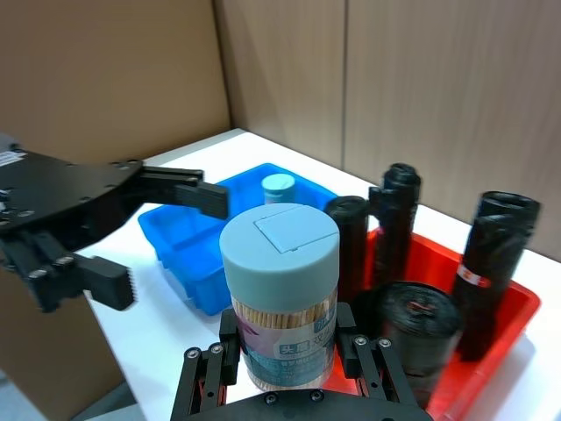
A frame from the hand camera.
Out of the spot at pixel <30, 102> and the spot at pixel <165, 292>, the one further from the camera is the spot at pixel <30, 102>.
The camera's distance to the spot at pixel <240, 262> comes out to 12 cm.
The camera is separated from the spot at pixel <280, 339> by 13 cm.
